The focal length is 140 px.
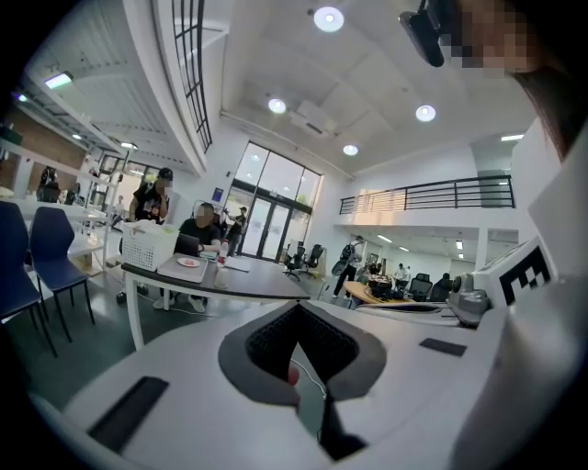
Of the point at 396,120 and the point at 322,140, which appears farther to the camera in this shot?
the point at 322,140

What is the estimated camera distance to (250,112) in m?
4.071

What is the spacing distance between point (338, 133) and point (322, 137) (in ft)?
2.829

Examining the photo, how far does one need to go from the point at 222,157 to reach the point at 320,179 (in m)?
4.142

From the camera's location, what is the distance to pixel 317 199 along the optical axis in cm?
581.2

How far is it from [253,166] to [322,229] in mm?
3785

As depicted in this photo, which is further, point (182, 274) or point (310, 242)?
point (310, 242)

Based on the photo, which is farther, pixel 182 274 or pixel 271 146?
pixel 271 146

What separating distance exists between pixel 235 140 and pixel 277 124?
1.675 meters

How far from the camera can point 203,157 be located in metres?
3.222

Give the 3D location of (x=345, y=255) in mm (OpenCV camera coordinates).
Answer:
(1148, 535, 3116)

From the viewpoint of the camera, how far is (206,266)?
0.884 m

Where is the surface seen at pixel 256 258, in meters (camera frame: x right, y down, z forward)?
(-1.517, 0.981, 5.141)

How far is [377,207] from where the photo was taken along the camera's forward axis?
4.562m

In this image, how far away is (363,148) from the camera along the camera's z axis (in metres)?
5.090

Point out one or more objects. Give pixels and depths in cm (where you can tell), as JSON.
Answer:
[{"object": "white basket", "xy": [148, 247]}, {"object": "table", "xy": [247, 283], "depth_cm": 89.7}]

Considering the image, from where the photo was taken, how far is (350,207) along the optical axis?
5.693 metres

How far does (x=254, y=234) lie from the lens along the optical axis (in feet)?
16.705
